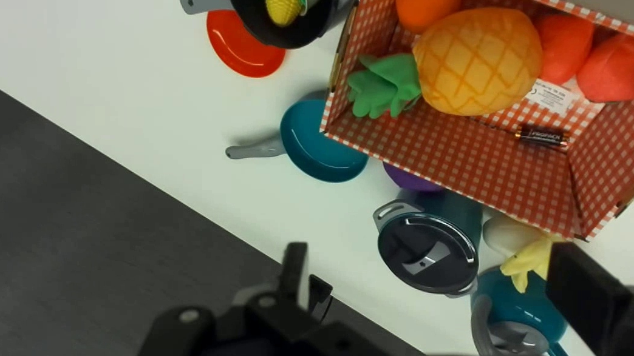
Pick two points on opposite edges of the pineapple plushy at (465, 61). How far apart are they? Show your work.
Real span ~ 15.0 cm
Endpoints: (355, 72), (542, 55)
Span in pixels = sqrt((542 - 355)**2 + (72 - 55)**2) = 188 px
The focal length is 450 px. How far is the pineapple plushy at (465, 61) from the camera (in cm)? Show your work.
Distance = focal length * real span / span in pixels = 450 * 15.0 / 188 = 35.9 cm
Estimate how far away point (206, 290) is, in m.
1.165
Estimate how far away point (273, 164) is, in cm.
61.1
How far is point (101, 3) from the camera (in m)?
0.550
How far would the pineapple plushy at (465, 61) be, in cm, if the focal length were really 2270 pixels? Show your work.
Distance = focal length * real span / span in pixels = 2270 * 15.0 / 188 = 181.1 cm
